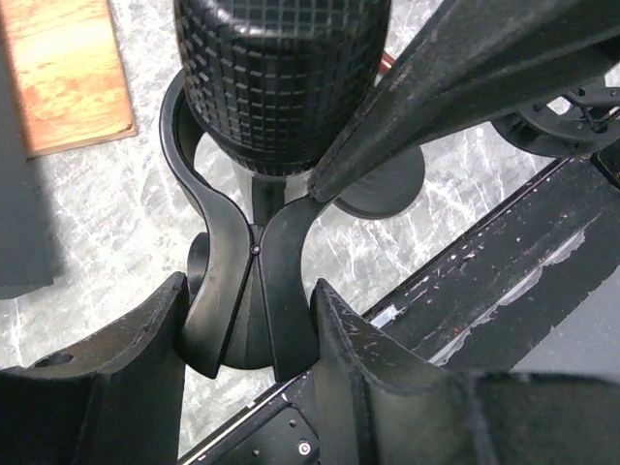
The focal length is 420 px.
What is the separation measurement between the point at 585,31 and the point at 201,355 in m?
0.112

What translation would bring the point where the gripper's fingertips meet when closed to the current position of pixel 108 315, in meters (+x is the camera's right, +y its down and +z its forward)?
(-0.164, 0.057, 0.216)

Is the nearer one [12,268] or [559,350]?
[12,268]

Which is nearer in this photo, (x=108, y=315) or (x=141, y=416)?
(x=141, y=416)

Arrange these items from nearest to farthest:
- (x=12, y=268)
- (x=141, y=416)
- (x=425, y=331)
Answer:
(x=141, y=416) < (x=12, y=268) < (x=425, y=331)

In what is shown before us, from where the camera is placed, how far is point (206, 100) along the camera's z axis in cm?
8.2

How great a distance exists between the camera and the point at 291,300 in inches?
4.70

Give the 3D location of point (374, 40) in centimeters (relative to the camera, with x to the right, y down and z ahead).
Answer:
(1.1, -3.3, 7.3)

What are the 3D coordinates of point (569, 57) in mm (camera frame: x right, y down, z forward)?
(62, -42, 105)

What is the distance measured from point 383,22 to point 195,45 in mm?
33

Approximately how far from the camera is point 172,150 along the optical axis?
118 mm

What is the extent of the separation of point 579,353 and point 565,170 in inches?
7.53

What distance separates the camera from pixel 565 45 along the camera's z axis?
8.6cm

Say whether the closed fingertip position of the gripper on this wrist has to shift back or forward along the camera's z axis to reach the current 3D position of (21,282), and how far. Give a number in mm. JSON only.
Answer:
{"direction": "forward", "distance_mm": 155}

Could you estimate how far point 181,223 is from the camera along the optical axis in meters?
0.392

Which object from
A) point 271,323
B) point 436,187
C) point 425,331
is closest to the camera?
point 271,323

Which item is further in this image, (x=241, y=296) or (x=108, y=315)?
(x=108, y=315)

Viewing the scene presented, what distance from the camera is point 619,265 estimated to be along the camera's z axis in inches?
17.93

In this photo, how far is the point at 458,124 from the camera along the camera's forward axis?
4.33 inches

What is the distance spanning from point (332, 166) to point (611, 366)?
0.463 meters

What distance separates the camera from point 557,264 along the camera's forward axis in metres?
0.443

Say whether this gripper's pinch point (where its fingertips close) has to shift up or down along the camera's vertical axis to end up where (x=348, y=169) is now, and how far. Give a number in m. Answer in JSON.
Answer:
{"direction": "up", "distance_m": 0.033}

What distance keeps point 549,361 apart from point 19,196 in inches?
20.00

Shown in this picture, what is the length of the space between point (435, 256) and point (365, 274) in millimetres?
76

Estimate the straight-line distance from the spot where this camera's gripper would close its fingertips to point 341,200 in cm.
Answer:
27.4

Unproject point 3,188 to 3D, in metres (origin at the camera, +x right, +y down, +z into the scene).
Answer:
(-0.248, -0.036, 0.316)

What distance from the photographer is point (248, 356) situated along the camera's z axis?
0.117 metres
